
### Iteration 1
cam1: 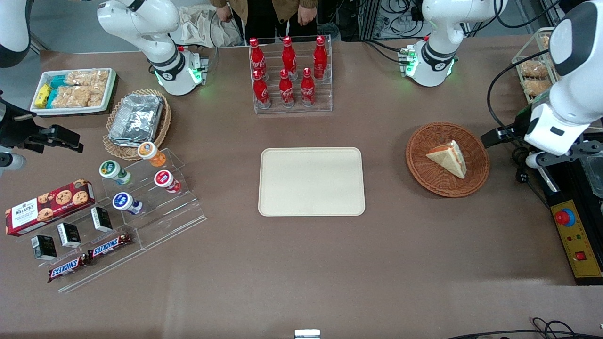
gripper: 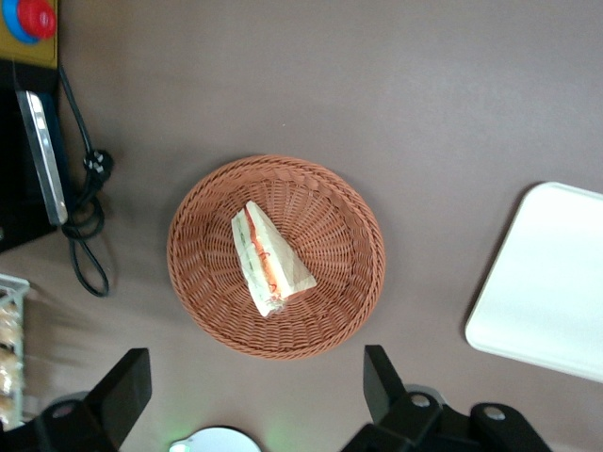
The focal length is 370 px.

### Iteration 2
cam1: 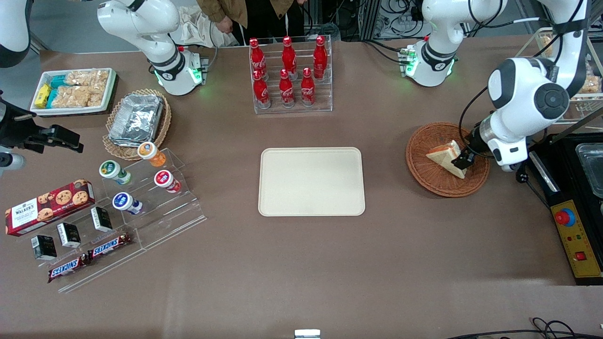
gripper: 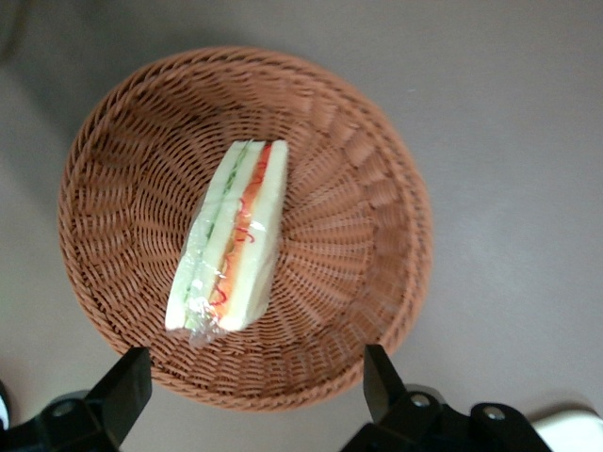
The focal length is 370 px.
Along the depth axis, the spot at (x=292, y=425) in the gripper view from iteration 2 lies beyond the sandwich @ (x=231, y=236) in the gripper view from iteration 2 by 6 in.

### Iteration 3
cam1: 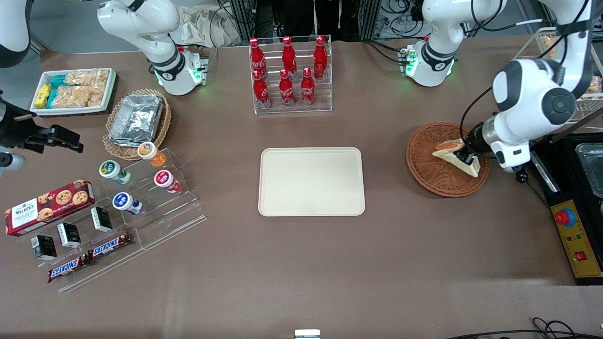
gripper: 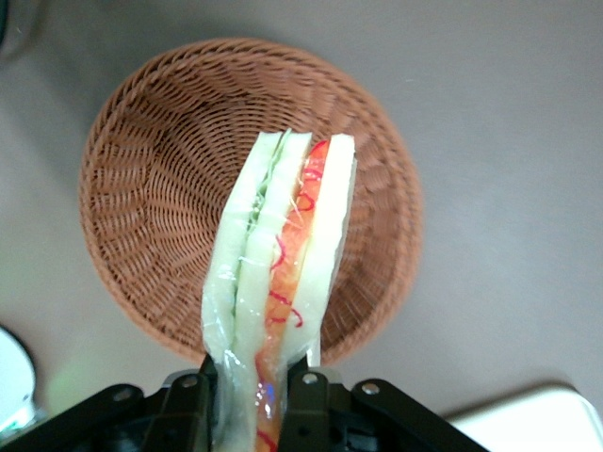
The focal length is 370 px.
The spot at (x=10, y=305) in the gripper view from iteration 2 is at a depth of 15 in.
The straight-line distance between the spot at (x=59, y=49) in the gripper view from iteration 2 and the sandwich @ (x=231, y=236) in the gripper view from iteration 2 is 9 in.
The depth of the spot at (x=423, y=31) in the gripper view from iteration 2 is 11 in.
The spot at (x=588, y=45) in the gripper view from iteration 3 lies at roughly 11 in from the camera.
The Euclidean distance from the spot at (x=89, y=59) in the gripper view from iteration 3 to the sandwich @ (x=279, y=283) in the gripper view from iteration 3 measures 13 in.
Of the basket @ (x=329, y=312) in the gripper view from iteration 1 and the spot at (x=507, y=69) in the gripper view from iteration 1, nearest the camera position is the spot at (x=507, y=69) in the gripper view from iteration 1.
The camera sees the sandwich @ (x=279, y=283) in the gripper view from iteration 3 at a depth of 5 in.
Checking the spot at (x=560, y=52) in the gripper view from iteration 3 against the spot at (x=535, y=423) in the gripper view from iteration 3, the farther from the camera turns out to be the spot at (x=535, y=423) in the gripper view from iteration 3.
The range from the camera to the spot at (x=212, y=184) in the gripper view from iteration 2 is 10 in.
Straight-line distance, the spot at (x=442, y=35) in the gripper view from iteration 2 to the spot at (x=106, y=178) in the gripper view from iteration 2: 11 in.
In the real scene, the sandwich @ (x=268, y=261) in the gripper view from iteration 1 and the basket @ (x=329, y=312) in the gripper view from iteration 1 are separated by 6 in, point to point.
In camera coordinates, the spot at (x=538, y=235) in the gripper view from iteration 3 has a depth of 13 in.
